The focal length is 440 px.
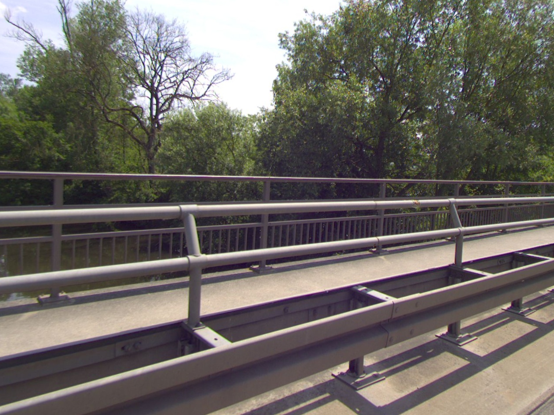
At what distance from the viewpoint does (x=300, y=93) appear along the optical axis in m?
17.9

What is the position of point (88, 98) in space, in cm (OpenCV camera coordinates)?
(-1877, -1045, 4359)

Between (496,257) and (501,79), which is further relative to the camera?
(501,79)

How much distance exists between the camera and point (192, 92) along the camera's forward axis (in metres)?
49.1

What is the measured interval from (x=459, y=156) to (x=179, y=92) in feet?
101

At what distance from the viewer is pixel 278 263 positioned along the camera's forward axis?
3256 cm

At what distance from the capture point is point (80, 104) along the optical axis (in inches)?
1990

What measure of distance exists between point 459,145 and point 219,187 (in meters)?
16.1

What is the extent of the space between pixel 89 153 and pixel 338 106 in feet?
135

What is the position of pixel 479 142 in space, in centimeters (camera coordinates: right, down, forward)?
(804, -247, 1694)

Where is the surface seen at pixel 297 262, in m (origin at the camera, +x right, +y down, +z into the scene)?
(1.50, 3.79, 31.47)

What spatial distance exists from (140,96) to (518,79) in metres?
39.0

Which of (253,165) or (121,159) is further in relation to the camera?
(121,159)

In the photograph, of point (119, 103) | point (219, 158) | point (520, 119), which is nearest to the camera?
point (520, 119)

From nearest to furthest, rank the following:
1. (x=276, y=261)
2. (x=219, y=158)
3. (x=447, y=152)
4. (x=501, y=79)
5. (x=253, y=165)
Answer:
1. (x=447, y=152)
2. (x=501, y=79)
3. (x=253, y=165)
4. (x=219, y=158)
5. (x=276, y=261)

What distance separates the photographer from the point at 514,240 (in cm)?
957

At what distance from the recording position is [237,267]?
31.7 meters

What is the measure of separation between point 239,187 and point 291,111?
9.43m

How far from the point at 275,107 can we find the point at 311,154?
2.58 meters

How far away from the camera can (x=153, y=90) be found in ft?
139

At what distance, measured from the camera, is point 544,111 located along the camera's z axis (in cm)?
2025

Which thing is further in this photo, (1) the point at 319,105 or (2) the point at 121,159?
(2) the point at 121,159

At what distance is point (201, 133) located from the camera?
2746 centimetres
